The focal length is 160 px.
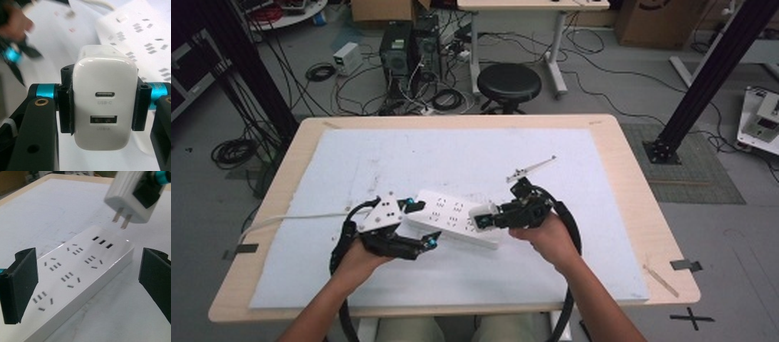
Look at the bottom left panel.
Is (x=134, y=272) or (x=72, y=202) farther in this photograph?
(x=72, y=202)

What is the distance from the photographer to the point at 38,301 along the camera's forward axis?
17.3 cm

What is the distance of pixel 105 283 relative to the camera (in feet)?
0.715

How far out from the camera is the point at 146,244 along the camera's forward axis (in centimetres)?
28.2

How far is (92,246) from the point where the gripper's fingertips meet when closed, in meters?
0.128

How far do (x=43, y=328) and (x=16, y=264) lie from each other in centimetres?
10.5

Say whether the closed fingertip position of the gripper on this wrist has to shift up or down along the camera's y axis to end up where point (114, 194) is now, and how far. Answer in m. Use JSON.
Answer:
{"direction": "up", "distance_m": 0.065}

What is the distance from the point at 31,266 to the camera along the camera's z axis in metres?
0.095

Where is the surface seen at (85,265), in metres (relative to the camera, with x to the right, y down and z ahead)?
(-0.001, 0.012, 0.211)

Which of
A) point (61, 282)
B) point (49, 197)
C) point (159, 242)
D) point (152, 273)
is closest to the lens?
point (152, 273)

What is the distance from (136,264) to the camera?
0.250m

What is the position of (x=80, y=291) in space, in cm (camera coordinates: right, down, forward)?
(-0.6, 4.1, 18.2)

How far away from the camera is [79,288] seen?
185mm

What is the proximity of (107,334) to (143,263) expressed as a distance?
4.11 inches

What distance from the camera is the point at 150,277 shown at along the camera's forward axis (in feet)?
0.328

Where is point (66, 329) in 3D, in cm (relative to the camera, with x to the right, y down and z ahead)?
(-2.2, 8.5, 17.9)

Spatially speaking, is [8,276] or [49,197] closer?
[8,276]

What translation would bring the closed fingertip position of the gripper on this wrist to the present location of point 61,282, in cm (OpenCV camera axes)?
(-3.2, 2.5, 7.8)

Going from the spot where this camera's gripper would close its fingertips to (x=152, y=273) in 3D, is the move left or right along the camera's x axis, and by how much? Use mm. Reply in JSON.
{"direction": "right", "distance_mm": 39}

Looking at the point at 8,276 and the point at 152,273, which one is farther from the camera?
the point at 152,273

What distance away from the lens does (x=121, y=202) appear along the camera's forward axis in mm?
145

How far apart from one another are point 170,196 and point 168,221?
0.129 metres

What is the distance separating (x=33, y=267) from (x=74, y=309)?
0.107 metres

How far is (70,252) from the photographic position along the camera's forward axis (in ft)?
0.756

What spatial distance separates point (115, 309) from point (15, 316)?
14.6cm

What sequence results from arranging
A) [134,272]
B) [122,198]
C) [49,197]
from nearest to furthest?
[122,198], [134,272], [49,197]

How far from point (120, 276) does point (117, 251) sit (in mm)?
38
